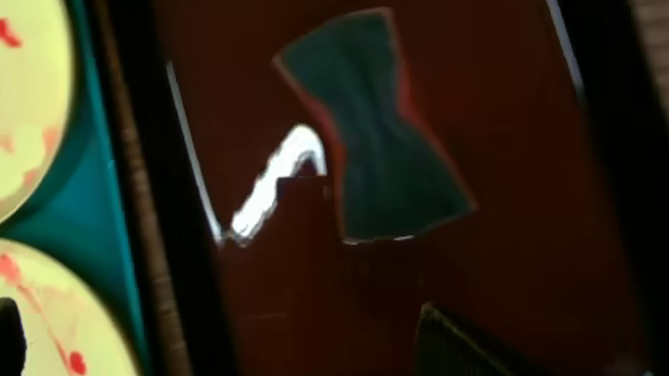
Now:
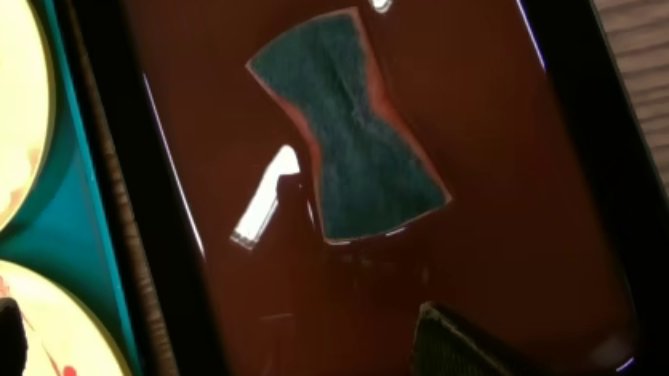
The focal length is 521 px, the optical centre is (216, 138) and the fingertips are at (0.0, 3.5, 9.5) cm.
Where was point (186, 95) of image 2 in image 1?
[211, 86]
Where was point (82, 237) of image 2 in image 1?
[95, 223]
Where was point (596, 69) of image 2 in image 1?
[630, 85]
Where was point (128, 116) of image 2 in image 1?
[152, 103]
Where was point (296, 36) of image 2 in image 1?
[328, 33]
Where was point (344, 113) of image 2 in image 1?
[372, 115]
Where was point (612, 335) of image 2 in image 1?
[623, 350]
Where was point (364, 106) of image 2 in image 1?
[392, 109]
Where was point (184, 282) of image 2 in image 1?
[199, 272]
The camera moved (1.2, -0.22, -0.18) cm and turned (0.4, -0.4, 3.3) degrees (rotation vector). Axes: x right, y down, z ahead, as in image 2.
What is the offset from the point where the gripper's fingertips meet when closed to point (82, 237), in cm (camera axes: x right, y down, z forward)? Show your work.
Same point in image 1: (95, 223)
Lens distortion: small
Corrected for the turn = (95, 223) rotated by (-0.4, 0.4, -3.3) degrees = (104, 233)
Parallax in x = 104 − 82 = 22 px
Pixels from centre = 104 − 216 = -112 px
Depth = (focal length × move right − pixels from centre × move ahead) / parallax = (521 × 1.2 − (-112) × (-0.18)) / 22 = (625.2 − 20.16) / 22 = 605.04 / 22 = 27.5 cm
Right of the camera = (x − centre x) × depth / focal length = (82 − 216) × 27.5 / 521 = -7.1 cm
Down from the camera = (y − centre y) × depth / focal length = (237 − 138) × 27.5 / 521 = 5.2 cm
From the fingertips = (right, down, depth) − fingertips = (-7.1, 5.2, 27.5) − (0.0, 3.5, 9.5) = (-7.1, 1.7, 18.0) cm
Between the fingers? no
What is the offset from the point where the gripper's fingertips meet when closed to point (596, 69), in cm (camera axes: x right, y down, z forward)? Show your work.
Same point in image 1: (630, 85)
Lens distortion: small
Corrected for the turn = (630, 85) rotated by (-0.4, 0.4, -3.3) degrees = (632, 64)
Parallax in x = 632 − 596 = 36 px
Pixels from centre = 632 − 216 = 416 px
Depth = (focal length × move right − pixels from centre × move ahead) / parallax = (521 × 1.2 − 416 × (-0.18)) / 36 = (625.2 − (-74.88)) / 36 = 700.08 / 36 = 19.4 cm
Right of the camera ≈ 14.3 cm
Down from the camera ≈ -2.6 cm
From the fingertips = (right, down, depth) − fingertips = (14.3, -2.6, 19.4) − (0.0, 3.5, 9.5) = (14.3, -6.1, 9.9) cm
Between the fingers? no
